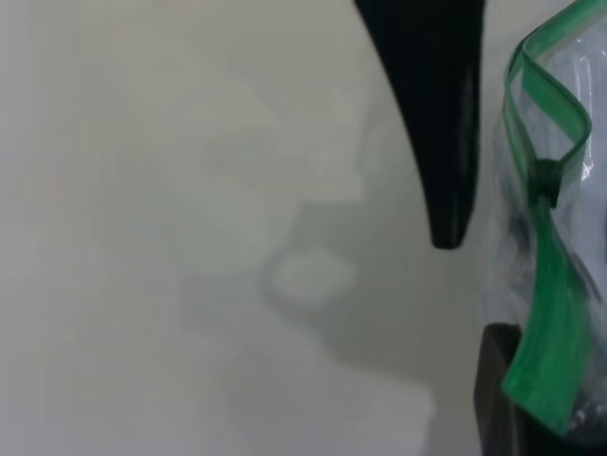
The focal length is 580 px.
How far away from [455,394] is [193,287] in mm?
151

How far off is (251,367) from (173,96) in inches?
7.60

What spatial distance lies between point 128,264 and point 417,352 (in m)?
0.17

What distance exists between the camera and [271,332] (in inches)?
12.09

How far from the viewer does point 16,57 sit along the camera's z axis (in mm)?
430

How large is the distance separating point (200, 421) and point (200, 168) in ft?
0.50

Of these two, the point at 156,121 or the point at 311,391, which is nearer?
the point at 311,391

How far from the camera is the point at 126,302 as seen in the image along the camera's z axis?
331 millimetres

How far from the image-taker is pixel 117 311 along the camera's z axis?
1.082ft

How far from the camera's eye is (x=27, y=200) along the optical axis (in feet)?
1.23

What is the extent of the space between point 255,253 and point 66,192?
5.33 inches

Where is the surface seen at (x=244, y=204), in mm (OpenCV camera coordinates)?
(-39, -18, 344)

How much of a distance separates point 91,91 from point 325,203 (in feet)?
0.63

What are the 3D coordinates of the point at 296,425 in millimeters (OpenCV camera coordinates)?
(-7, 92, 283)

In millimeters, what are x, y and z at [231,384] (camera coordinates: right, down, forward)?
(-40, 76, 296)

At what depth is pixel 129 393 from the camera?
307 millimetres

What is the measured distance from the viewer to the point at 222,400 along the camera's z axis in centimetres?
29.4

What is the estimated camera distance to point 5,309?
34.4 cm

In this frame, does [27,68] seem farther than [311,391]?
Yes

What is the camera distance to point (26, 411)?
12.39 inches
